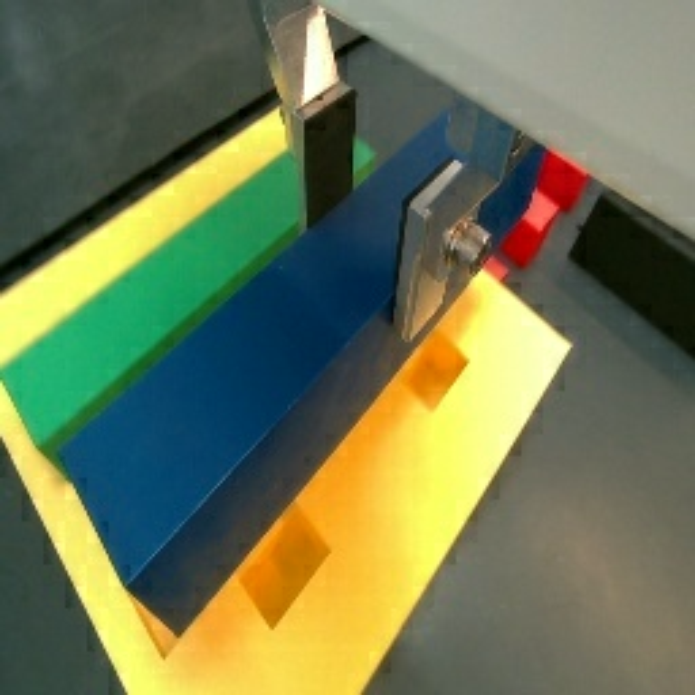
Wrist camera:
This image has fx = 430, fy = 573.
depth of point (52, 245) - 31.1 cm
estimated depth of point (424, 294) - 12.3 cm
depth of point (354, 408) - 14.3 cm
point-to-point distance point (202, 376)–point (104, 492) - 3.1 cm
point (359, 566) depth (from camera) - 17.3 cm
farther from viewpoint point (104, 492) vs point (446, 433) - point (446, 433)
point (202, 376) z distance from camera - 11.5 cm
